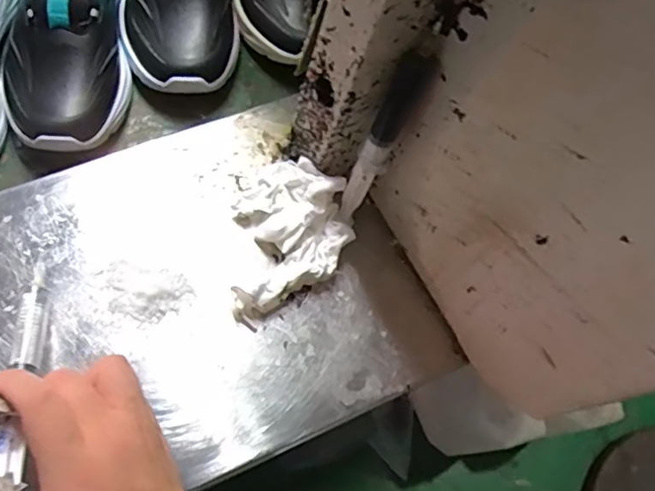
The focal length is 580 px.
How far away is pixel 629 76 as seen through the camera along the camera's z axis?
0.232m

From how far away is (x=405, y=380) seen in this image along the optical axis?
39.4cm

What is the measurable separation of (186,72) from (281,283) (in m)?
0.190

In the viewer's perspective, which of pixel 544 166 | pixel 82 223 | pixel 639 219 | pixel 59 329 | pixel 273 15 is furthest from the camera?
pixel 273 15

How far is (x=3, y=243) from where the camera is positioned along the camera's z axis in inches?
14.26

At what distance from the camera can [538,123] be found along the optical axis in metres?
0.279

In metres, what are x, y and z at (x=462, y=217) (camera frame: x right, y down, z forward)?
(0.074, -0.016, 0.352)

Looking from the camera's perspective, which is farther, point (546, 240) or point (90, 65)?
point (90, 65)

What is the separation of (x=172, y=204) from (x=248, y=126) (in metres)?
0.089

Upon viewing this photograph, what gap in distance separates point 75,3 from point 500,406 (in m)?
0.768

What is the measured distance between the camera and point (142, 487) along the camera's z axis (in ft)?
0.908

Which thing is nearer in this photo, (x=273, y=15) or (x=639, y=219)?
(x=639, y=219)

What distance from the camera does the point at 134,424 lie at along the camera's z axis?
0.291 m

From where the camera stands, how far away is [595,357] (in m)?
0.306

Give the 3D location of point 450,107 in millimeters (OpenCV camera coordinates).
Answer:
(63, -74, 323)

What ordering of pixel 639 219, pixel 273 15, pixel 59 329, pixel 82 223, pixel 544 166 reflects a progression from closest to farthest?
pixel 639 219
pixel 544 166
pixel 59 329
pixel 82 223
pixel 273 15

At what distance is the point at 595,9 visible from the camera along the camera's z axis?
0.235 metres

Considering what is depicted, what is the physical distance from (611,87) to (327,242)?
0.198m

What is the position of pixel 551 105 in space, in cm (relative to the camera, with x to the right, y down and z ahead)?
(9.4, -6.1, 27.0)

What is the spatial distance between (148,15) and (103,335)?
0.259 m

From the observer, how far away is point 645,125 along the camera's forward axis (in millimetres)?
234

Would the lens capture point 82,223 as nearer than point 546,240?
No

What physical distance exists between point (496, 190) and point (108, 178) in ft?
0.849
